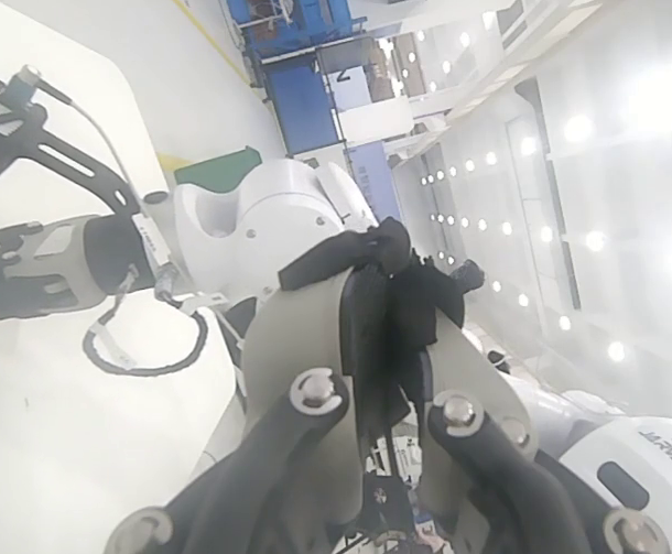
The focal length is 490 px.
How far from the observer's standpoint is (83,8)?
7.800 ft

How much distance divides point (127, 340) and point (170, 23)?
3487 millimetres

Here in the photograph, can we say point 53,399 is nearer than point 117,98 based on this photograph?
Yes

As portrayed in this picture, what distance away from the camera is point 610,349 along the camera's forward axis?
5.581 metres

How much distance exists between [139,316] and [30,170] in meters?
0.212

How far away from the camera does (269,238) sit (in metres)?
0.328

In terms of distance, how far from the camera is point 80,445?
0.495m

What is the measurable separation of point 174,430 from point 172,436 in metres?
0.012

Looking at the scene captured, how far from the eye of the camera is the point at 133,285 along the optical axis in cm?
35.6

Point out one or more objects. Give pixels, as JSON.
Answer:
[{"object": "dark wad", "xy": [370, 254]}]

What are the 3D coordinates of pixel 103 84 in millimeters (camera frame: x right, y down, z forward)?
(-329, -278, 774)

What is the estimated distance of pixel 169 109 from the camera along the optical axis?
3.050 metres

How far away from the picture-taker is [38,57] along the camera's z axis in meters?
0.627

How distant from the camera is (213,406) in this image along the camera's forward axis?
82.0 centimetres

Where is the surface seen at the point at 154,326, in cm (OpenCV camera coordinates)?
(-24.2, 7.0, 71.6)

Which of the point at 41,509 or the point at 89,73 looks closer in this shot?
the point at 41,509

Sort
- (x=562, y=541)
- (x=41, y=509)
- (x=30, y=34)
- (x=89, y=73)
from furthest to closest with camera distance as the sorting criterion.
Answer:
(x=89, y=73) → (x=30, y=34) → (x=41, y=509) → (x=562, y=541)

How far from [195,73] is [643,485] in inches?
155.79
